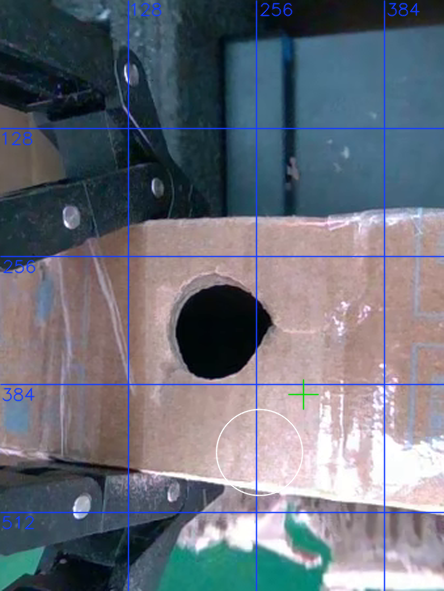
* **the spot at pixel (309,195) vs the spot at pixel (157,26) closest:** The spot at pixel (157,26).
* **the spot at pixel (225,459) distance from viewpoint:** 0.101 m.
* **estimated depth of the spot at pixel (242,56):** 0.366 m.
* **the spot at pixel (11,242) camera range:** 0.081 m.
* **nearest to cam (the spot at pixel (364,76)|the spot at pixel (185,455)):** The spot at pixel (185,455).
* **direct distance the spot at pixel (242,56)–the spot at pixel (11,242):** 0.322 m.
